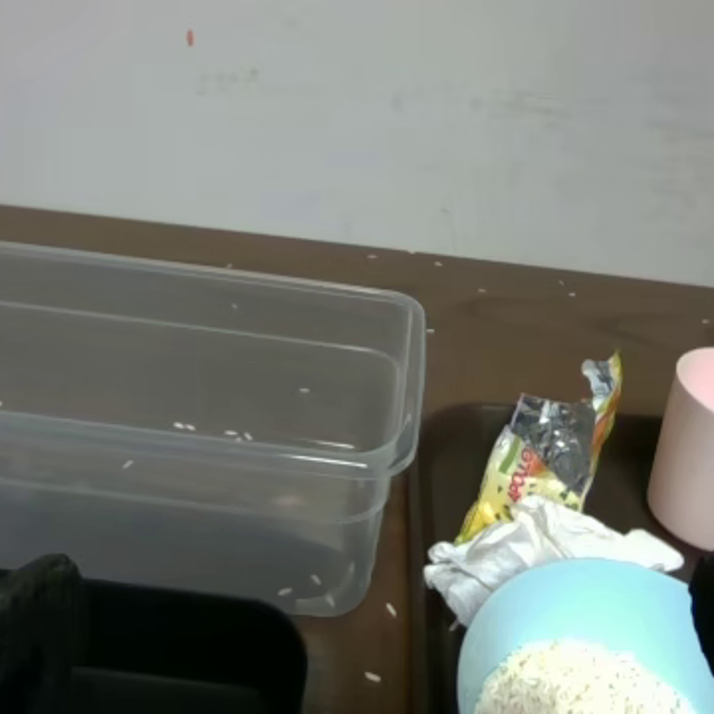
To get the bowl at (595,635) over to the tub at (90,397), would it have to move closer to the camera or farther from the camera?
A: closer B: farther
B: farther

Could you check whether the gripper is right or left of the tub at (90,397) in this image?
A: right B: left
A: right

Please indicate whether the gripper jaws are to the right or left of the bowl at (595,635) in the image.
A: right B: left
B: left

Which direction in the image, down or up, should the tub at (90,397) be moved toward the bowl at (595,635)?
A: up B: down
B: down

